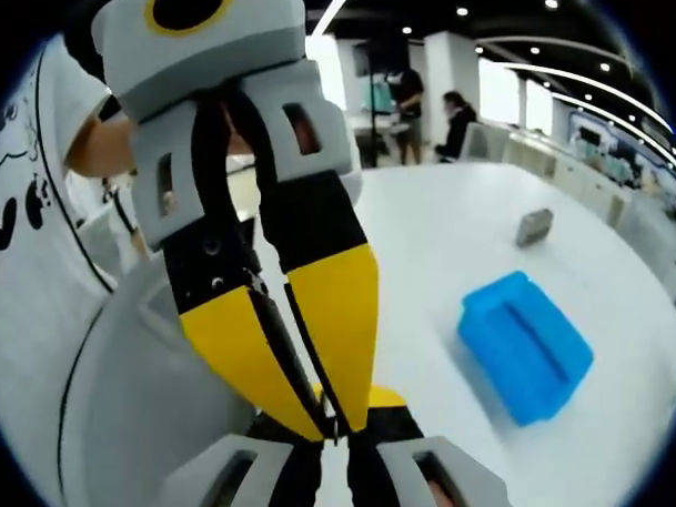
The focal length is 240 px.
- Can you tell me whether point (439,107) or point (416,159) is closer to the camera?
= point (416,159)
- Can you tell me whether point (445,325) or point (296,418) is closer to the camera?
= point (296,418)
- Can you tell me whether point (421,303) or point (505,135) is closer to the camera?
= point (421,303)
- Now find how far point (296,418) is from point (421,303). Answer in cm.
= 27.0
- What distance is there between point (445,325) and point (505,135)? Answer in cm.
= 185.2
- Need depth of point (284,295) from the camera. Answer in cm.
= 34.2
